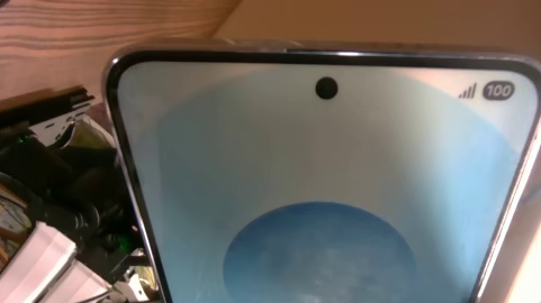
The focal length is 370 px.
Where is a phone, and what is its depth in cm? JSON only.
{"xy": [327, 163], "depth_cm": 6.3}
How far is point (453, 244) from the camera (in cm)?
7.1
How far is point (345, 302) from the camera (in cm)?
8.0
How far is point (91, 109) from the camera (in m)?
0.53
